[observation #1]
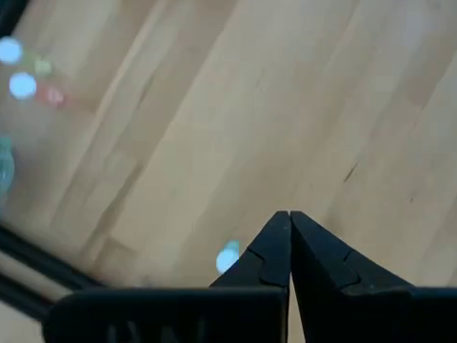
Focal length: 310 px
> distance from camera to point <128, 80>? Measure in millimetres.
417
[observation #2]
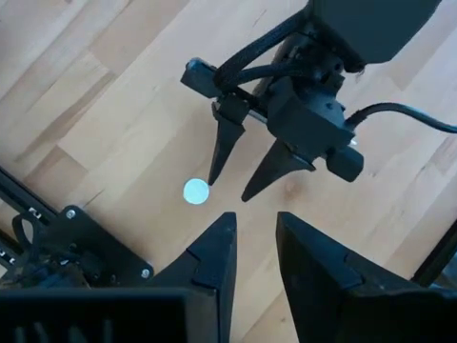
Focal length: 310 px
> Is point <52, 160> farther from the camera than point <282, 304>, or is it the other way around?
point <282, 304>
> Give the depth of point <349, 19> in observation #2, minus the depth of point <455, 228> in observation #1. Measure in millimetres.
-199
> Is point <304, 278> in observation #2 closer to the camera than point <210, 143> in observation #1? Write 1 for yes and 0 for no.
1
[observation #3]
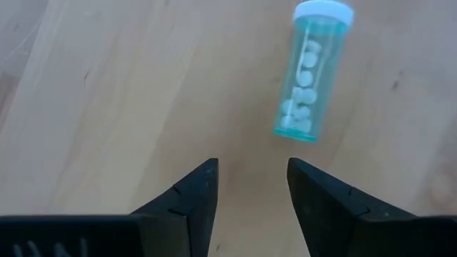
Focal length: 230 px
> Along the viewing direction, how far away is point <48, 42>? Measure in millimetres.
140
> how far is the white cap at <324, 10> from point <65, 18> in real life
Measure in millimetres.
145
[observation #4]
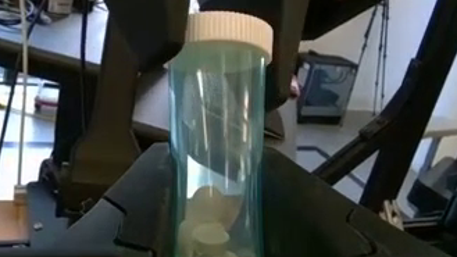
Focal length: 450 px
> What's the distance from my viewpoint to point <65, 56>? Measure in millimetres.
656
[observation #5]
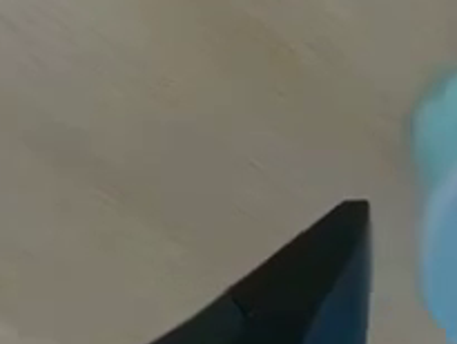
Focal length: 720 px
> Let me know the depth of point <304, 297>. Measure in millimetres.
76
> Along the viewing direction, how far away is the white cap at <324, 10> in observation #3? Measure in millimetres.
105
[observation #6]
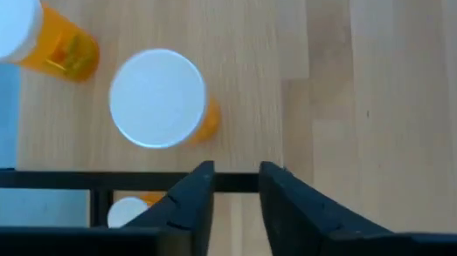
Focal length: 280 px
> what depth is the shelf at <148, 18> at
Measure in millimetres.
206
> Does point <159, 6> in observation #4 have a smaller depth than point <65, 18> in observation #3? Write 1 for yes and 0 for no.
1
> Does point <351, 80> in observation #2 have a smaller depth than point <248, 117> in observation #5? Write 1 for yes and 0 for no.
0
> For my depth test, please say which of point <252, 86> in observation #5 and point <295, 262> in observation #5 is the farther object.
point <252, 86> in observation #5
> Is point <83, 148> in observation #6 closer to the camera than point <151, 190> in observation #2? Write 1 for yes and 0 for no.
1
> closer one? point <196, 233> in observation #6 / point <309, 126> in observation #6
point <196, 233> in observation #6
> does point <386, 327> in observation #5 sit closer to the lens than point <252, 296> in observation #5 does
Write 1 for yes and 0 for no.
0
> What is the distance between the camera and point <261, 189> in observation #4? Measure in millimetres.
89
